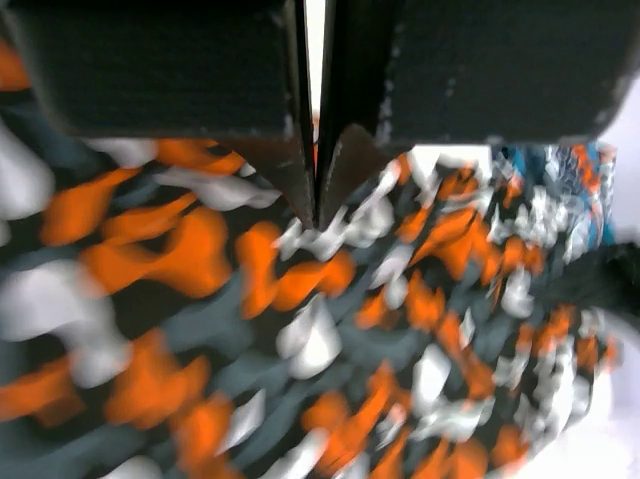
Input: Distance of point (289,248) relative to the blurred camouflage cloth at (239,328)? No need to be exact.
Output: about 0.06 meters
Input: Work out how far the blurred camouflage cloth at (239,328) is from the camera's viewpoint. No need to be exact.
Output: about 0.21 meters
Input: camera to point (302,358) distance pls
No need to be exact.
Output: about 0.23 meters
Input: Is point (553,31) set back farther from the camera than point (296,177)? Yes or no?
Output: no
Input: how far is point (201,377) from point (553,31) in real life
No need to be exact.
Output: about 0.20 meters
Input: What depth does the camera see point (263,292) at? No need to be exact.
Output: about 0.22 meters
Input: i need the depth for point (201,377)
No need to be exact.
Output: about 0.20 meters
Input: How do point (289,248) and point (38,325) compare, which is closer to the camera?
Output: point (38,325)
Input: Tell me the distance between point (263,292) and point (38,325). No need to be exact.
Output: about 0.11 meters
